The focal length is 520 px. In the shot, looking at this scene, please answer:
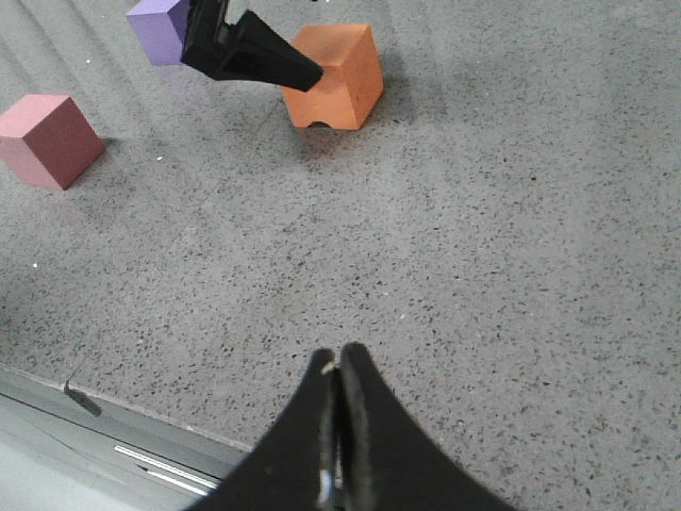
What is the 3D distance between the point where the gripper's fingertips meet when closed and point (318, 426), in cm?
3.7

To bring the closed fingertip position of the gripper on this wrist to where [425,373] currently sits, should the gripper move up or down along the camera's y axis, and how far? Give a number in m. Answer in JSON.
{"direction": "down", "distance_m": 0.035}

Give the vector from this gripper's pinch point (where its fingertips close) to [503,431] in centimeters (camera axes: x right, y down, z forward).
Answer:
(7.3, 5.4, 12.5)

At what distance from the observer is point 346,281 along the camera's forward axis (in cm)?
32.4

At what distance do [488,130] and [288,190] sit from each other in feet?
0.508

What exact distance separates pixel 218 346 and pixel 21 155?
11.01 inches

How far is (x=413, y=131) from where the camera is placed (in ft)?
1.340

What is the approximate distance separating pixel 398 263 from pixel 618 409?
138 millimetres

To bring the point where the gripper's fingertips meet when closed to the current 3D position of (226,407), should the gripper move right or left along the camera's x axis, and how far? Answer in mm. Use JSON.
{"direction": "left", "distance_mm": 63}

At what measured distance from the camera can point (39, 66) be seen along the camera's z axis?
69.0 cm

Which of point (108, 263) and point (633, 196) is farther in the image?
point (108, 263)

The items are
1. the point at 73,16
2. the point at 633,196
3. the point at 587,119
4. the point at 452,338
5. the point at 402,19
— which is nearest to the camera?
the point at 452,338

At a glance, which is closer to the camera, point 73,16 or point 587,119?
point 587,119

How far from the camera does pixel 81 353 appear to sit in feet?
1.104

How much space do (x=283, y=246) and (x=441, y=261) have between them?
4.27 inches

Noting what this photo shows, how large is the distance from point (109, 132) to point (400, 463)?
532 millimetres

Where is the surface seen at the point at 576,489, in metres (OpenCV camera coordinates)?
(0.099, 0.102, 0.219)

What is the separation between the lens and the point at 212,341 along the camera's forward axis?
0.318m

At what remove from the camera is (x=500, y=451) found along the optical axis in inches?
9.27

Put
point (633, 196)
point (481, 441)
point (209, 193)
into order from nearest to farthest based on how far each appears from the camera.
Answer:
point (481, 441), point (633, 196), point (209, 193)

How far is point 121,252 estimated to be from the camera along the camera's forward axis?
396mm

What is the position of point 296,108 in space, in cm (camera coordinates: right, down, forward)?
(-3.4, -11.3, 43.8)

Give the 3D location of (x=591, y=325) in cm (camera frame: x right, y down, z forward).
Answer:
(12.8, 4.1, 26.6)

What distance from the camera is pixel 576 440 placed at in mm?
231

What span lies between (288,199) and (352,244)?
7.3 centimetres

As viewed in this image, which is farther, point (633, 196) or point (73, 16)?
point (73, 16)

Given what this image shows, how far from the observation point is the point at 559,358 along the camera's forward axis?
25.8cm
